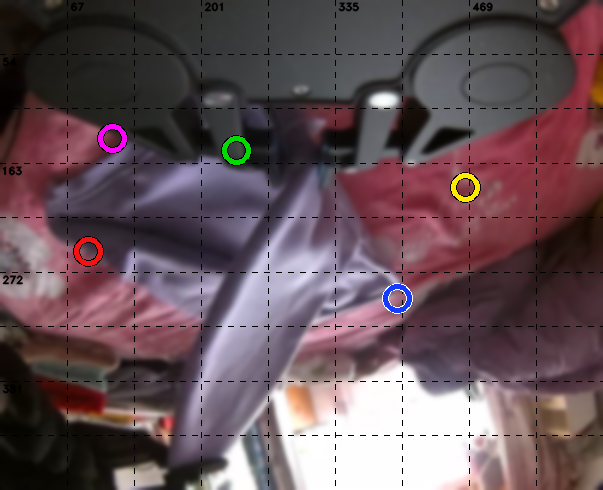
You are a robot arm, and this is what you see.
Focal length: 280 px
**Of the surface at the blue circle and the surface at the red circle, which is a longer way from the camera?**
The surface at the blue circle

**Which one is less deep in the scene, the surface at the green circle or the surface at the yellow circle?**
The surface at the green circle

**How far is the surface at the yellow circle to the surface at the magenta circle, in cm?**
About 34.5 cm

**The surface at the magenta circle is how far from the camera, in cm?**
About 15.6 cm

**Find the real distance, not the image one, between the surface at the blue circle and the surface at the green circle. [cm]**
About 54.6 cm

